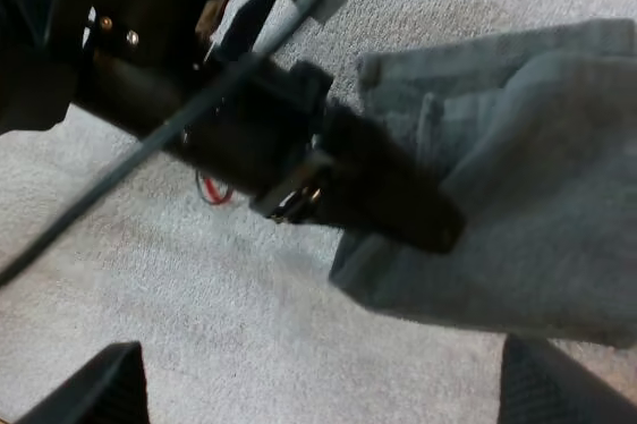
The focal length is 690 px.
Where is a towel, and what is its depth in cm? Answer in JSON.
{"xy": [524, 209], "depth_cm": 32.6}
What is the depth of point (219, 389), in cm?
41.6
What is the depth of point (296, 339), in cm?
39.9
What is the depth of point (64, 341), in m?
0.484
